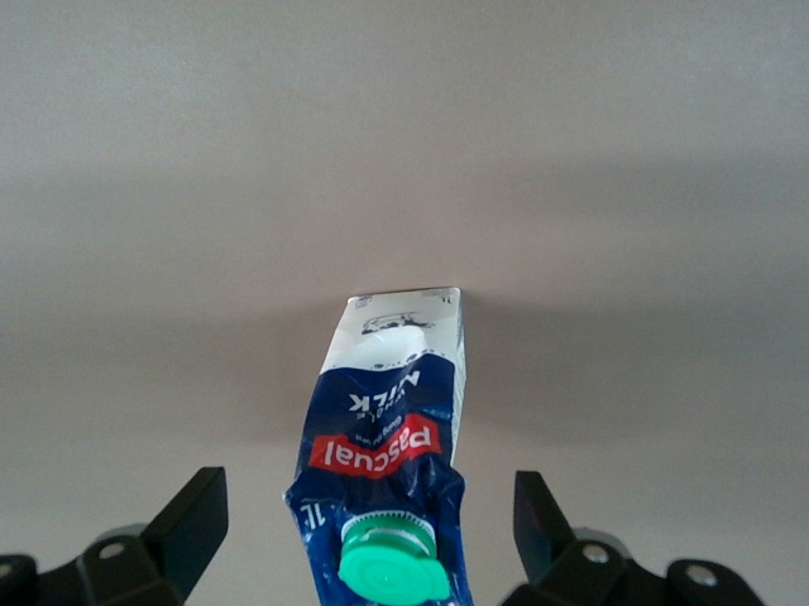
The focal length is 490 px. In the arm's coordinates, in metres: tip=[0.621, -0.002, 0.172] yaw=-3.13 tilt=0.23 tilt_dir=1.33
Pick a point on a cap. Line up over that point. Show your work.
Cap: at (393, 563)
Where the gripper would land: (375, 482)
Error right in the image ≈ 0.008 m
Error up in the image ≈ -0.012 m
Image right, in the arm's axes = (cos(yaw), sin(yaw)) = (cos(-3.13), sin(-3.13)) = (-1.000, -0.012)
Image up, in the arm's axes = (-sin(yaw), cos(yaw)) = (0.012, -1.000)
Move = error right × image right + error up × image up = 0.008 × (-1.000, -0.012) + (-0.012) × (0.012, -1.000) = (-0.008, 0.012) m
Target = tip + move = (0.621, -0.002) + (-0.008, 0.012) = (0.613, 0.010) m
Length of the move = √((-0.008)² + 0.012²) = 0.014 m
Lined up to begin with (within 0.02 m)? 0.014 < 0.02, so yes
